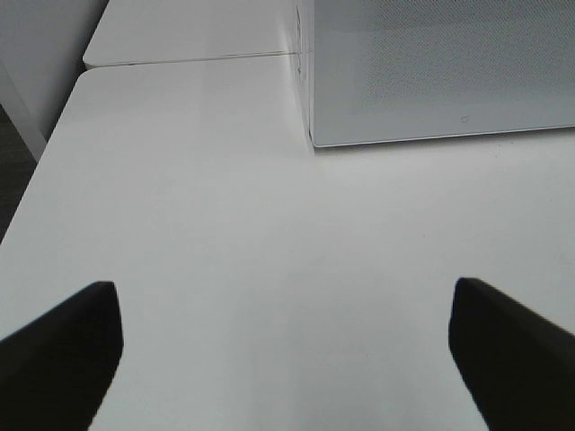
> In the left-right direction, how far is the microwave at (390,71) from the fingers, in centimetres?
Right by 10.7 cm
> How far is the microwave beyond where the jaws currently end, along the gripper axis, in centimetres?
Approximately 34.7 cm
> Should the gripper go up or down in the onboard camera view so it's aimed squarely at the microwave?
Up
